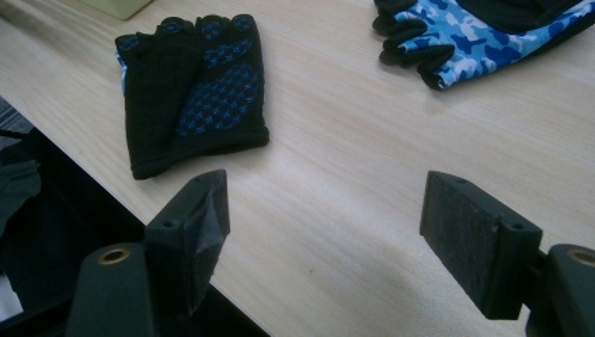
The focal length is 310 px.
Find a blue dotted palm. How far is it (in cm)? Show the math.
Pixel: (222, 100)
Endpoints: (179, 122), (256, 85)
Apparent span = sqrt((256 - 179)^2 + (122 - 85)^2) = 85 px
True span: about 4.6 cm
Distance from the camera = focal length * true span / apparent span = 310 * 4.6 / 85 = 16.8 cm
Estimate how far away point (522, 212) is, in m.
0.132
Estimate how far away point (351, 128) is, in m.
0.162
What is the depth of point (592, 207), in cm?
13.1
